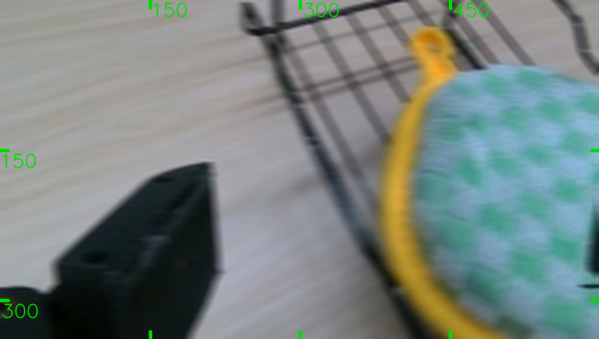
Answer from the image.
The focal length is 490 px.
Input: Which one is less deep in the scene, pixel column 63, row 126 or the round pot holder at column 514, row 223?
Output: the round pot holder at column 514, row 223
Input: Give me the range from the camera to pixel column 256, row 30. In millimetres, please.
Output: 225 millimeters
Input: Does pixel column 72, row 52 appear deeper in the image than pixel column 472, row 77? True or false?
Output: true
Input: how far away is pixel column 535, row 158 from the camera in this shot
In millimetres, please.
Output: 159 millimeters
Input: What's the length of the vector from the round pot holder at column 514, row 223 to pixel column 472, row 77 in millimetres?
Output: 62 millimeters
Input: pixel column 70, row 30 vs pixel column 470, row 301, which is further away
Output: pixel column 70, row 30
